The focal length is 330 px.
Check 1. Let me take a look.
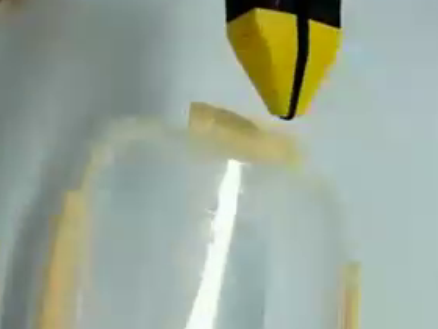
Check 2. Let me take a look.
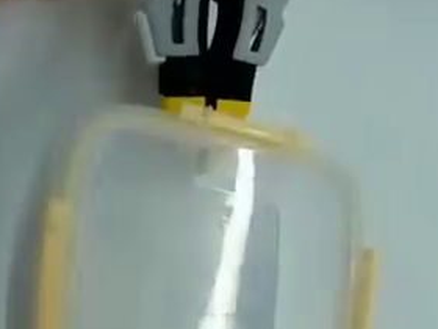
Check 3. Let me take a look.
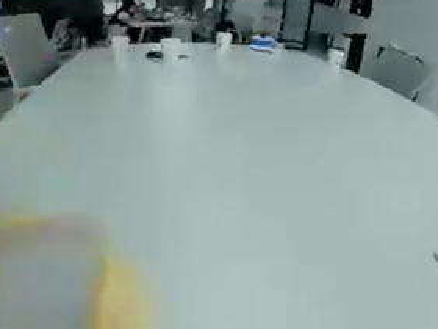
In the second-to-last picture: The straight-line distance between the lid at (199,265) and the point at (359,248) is 5 inches.
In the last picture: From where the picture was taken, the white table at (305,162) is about 18 inches away.
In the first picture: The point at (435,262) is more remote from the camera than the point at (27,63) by 4 inches.
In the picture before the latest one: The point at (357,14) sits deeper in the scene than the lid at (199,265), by 6 inches.
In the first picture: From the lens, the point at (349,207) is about 11 inches away.
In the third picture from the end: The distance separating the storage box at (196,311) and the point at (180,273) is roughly 1 inch.
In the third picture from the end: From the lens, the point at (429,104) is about 19 inches away.
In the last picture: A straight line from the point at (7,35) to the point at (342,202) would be 60 inches long.
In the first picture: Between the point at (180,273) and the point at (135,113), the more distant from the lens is the point at (135,113).
